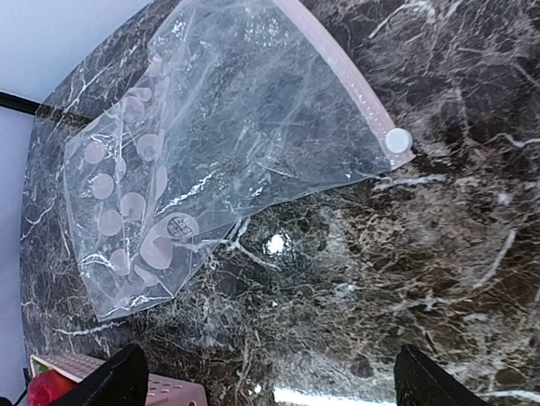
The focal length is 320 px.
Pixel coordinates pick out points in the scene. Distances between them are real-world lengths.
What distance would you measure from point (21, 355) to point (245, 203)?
32.05 inches

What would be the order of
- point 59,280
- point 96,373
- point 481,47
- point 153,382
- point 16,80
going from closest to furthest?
point 96,373 < point 481,47 < point 153,382 < point 59,280 < point 16,80

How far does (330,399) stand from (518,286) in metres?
0.146

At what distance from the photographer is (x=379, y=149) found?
20.1cm

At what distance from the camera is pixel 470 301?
15.8 centimetres

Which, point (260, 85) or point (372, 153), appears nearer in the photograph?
point (372, 153)

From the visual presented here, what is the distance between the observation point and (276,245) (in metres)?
0.235

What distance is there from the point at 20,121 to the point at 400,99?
93.5 cm

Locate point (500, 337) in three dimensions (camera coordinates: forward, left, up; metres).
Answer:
(0.144, -0.137, -0.079)

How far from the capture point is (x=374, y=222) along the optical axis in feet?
0.650

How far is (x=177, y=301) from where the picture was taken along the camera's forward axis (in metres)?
0.285

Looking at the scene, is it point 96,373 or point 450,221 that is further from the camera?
point 450,221

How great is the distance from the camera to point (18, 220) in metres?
0.648

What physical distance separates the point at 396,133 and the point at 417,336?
128 mm

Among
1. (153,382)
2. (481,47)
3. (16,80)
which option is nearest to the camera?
(481,47)

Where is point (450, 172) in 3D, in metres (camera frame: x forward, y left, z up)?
(0.175, -0.111, 0.019)

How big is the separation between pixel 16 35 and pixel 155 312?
60.7cm

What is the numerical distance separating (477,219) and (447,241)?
0.075ft

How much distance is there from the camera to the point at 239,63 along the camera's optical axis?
0.917 feet

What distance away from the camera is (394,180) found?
0.194 m

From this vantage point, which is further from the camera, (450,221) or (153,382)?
(153,382)

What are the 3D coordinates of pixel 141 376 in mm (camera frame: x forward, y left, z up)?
(89, 42, -57)

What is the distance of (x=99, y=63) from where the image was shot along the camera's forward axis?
467 millimetres
